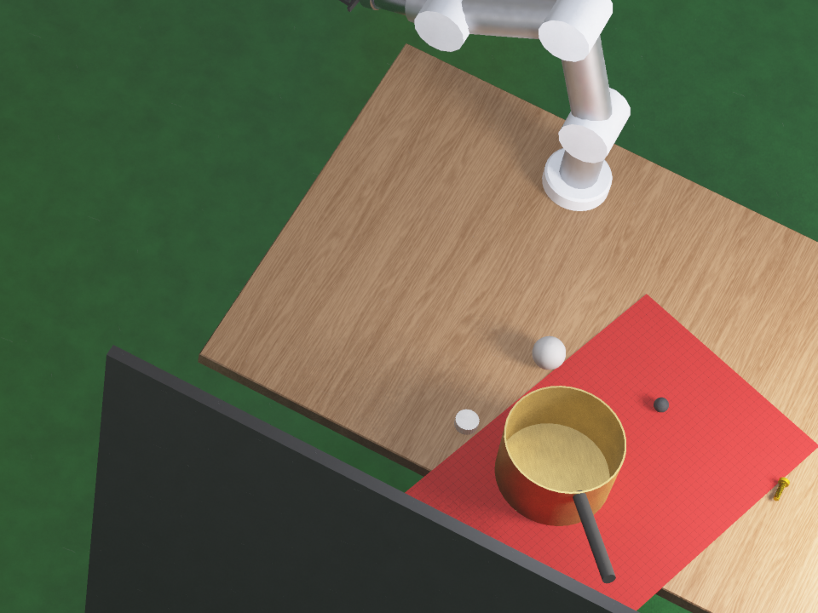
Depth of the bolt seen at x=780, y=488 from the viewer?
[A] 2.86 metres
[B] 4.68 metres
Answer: [B]
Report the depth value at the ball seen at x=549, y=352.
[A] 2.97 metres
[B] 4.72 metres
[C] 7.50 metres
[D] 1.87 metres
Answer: [B]
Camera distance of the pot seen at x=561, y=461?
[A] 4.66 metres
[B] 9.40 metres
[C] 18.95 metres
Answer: [A]
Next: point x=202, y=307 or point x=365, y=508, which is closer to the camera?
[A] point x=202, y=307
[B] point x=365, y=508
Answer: [B]
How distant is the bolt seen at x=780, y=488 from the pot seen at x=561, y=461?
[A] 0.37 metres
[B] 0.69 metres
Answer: [A]
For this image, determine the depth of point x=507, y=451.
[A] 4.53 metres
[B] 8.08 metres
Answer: [A]
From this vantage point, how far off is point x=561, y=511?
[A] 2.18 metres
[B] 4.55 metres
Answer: [B]
